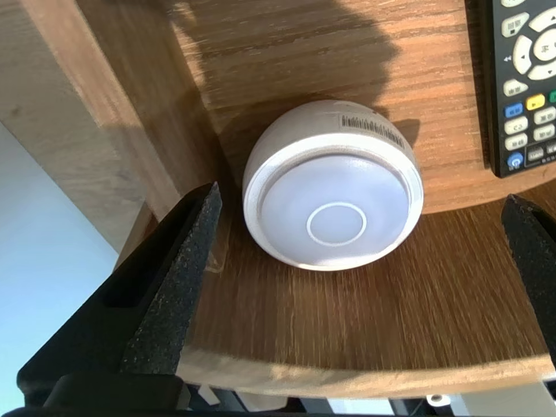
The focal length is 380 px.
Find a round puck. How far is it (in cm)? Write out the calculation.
Location: (332, 191)
Endpoints: (242, 185), (422, 185)
Apparent size = 422 - 242 = 180 px
Physical size ≈ 7.6 cm
Depth = focal length · physical size / apparent size = 380 · 7.6 / 180 = 16.0 cm
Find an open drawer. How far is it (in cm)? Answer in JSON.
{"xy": [310, 51], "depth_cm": 17.4}
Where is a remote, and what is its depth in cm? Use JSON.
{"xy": [544, 81], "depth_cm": 17.3}
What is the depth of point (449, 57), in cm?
18.0
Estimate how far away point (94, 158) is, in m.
0.73
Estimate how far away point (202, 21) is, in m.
0.16
